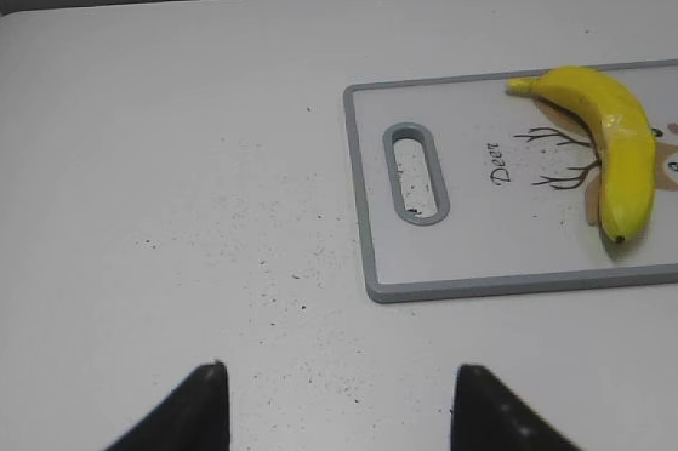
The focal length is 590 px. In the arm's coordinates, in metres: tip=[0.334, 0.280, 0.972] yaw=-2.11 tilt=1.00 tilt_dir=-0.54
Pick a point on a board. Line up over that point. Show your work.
Board: pixel (472, 245)
Where the gripper would land: below the image
Gap right in the image ≈ 0.096 m
Gap up in the image ≈ 0.206 m
Image right, in the arm's axes = (cos(yaw), sin(yaw)) = (cos(-2.11), sin(-2.11)) = (-0.513, -0.858)
Image up, in the arm's axes = (-sin(yaw), cos(yaw)) = (0.858, -0.513)
Move = gap right × image right + gap up × image up = 0.096 × (-0.513, -0.858) + 0.206 × (0.858, -0.513) = (0.128, -0.188) m
Target = tip + move = (0.334, 0.280) + (0.128, -0.188) = (0.462, 0.092) m
Length of the move = √(0.128² + (-0.188)²) = 0.227 m
Lined up already (within 0.02 m)? 0.227 ≥ 0.02, so no
